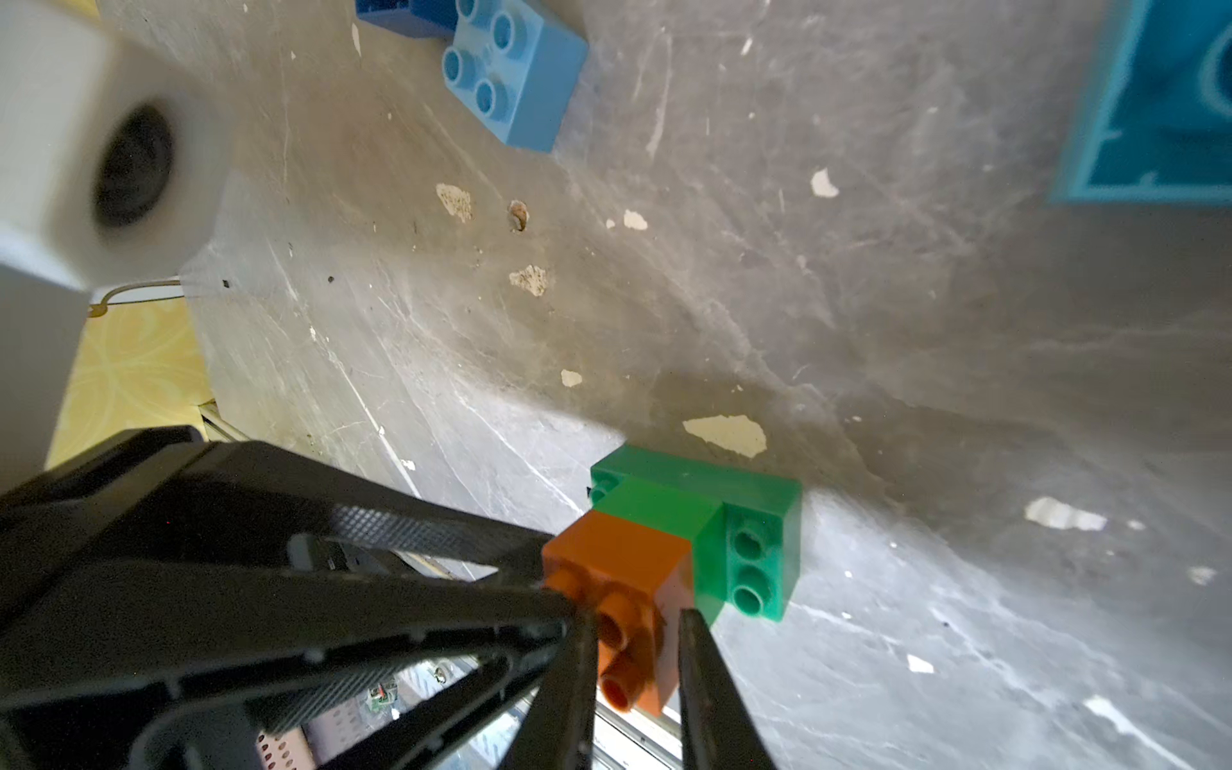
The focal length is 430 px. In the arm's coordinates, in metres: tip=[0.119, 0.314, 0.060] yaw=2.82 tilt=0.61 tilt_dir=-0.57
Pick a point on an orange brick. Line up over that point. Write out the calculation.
Orange brick: pixel (620, 554)
Going straight down, the gripper lands at: (632, 634)
Gap right in the picture ≈ -0.007 m
Gap up in the picture ≈ 0.014 m
Picture right, in the arm's axes = (cos(yaw), sin(yaw)) = (cos(2.82), sin(2.82)) = (-0.949, 0.316)
Picture up, in the arm's axes = (-sin(yaw), cos(yaw)) = (-0.316, -0.949)
Move = gap right · picture right + gap up · picture up = -0.007 · (-0.949, 0.316) + 0.014 · (-0.316, -0.949) = (0.002, -0.015) m
Goal = tip + move = (0.119, 0.314) + (0.002, -0.015) = (0.121, 0.299) m
Distance to move = √(0.002² + (-0.015)²) = 0.015 m
Lined up to begin with (within 0.02 m)? 0.015 < 0.02, so yes
